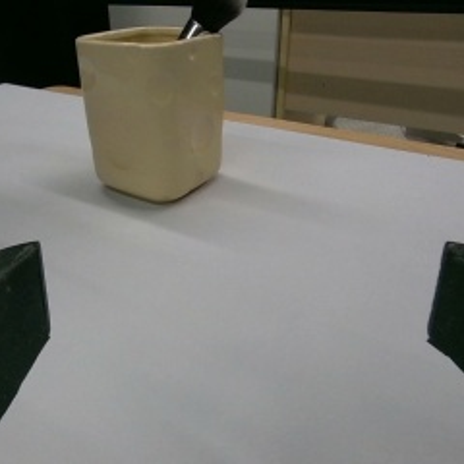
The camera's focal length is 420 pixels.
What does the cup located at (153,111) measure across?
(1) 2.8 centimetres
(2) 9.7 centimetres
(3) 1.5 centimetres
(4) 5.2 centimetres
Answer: 2
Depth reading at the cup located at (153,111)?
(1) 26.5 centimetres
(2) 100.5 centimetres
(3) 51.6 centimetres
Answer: 1
